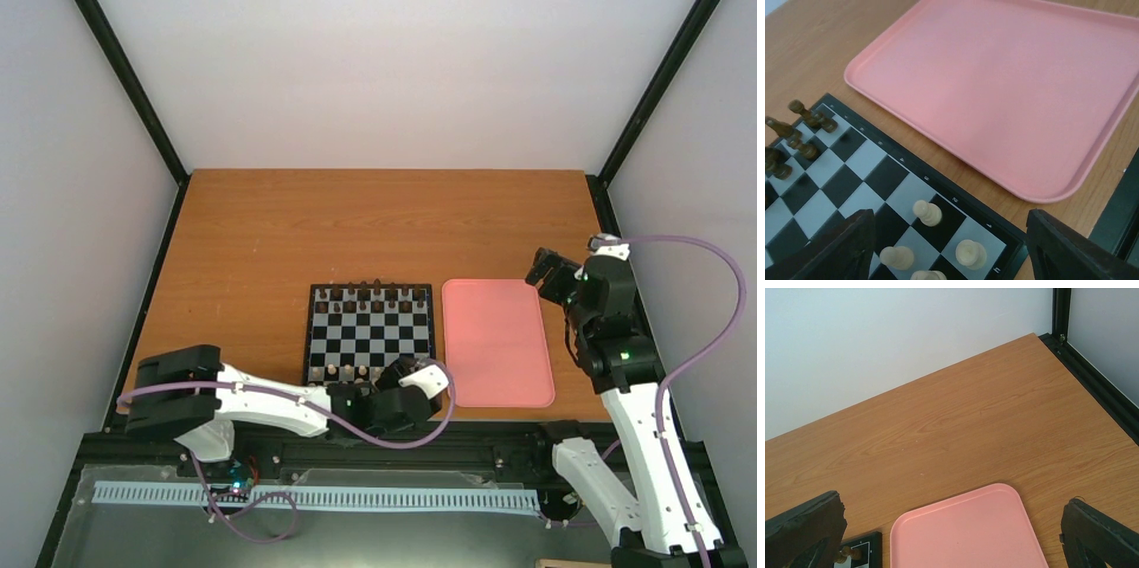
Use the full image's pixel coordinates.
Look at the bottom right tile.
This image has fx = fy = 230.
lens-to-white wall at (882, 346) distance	55.4 centimetres
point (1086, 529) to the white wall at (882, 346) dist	57.4 centimetres
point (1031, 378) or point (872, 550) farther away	Point (1031, 378)
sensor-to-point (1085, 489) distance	33.7 centimetres
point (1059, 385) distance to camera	47.2 centimetres
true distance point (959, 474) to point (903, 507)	11.8 centimetres
